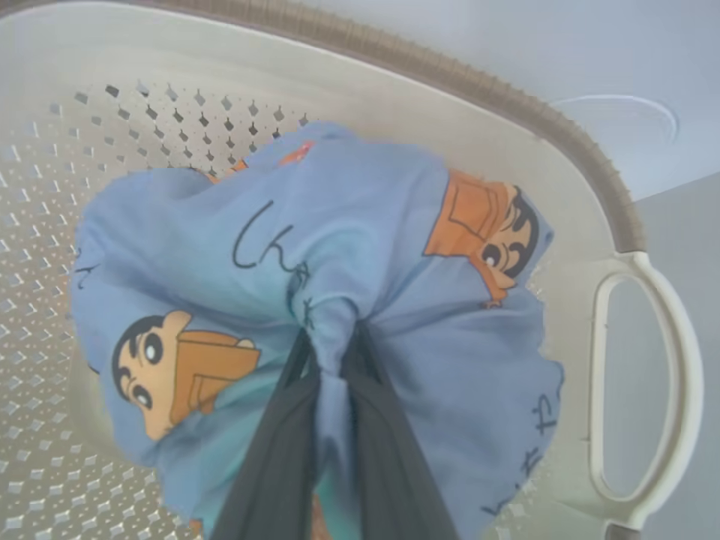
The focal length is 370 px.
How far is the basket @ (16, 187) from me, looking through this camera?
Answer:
13.5 centimetres.
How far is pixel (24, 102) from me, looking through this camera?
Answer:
12.7 centimetres.
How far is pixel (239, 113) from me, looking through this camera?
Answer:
16.4 centimetres.
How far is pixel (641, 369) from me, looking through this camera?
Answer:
31.7 centimetres.
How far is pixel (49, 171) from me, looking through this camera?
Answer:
14.6 centimetres.
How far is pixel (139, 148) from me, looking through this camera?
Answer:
17.1 centimetres.
